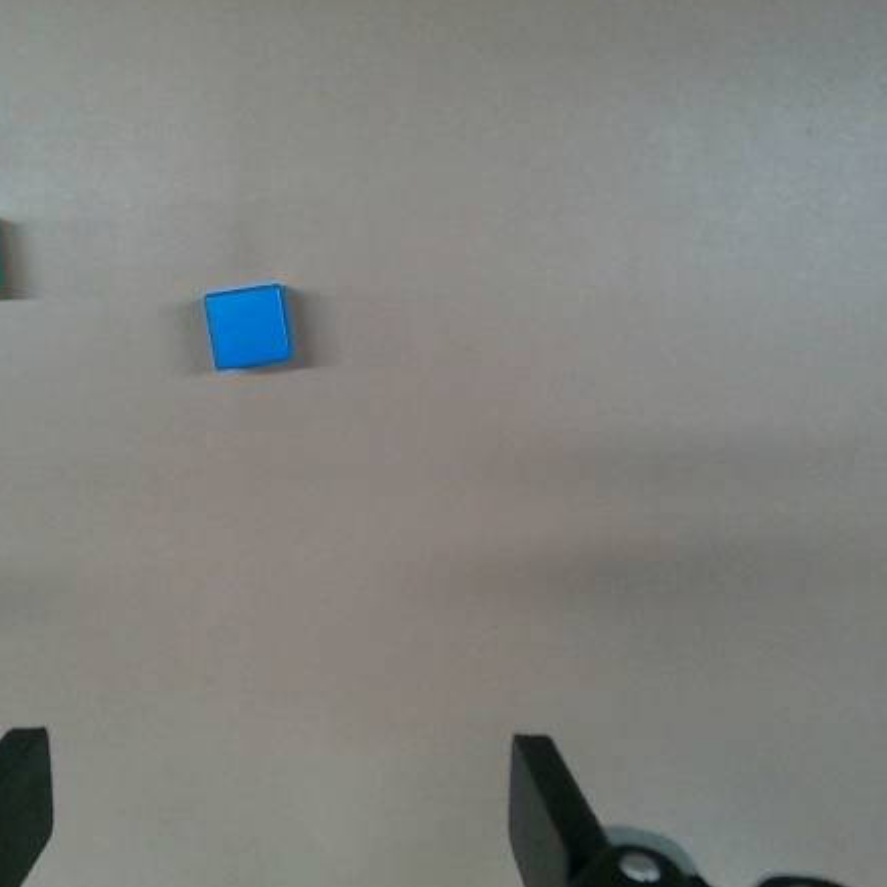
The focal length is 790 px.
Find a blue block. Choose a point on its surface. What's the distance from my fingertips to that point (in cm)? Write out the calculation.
Where the fingertips would meet: pixel (289, 752), depth ≈ 16.4 cm
Blue block: pixel (250, 325), depth ≈ 50.2 cm
Forward = object depth - fingertip depth = 50.2 - 16.4 = 33.8 cm
Right of the fingertips ≈ -4.8 cm
Down from the fingertips ≈ -15.1 cm
Total distance = sqrt(forward^2 + right^2 + down^2) = sqrt(33.8^2 + (-4.8)^2 + (-15.1)^2) = 37.3 cm
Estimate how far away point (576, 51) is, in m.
0.514
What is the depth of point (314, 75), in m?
0.516
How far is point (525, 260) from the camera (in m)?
0.543
